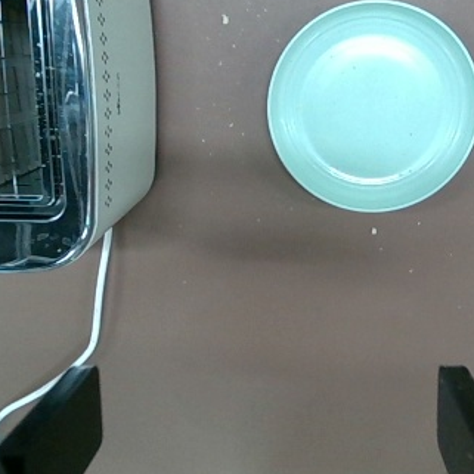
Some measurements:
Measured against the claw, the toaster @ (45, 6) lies left.
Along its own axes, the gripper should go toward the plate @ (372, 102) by 7.2 centimetres to the right and 8.4 centimetres up.
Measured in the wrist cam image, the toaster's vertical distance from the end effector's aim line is 14.3 centimetres up.
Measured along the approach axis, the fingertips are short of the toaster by 21.0 centimetres.
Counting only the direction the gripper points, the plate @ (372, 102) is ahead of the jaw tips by 39.5 centimetres.
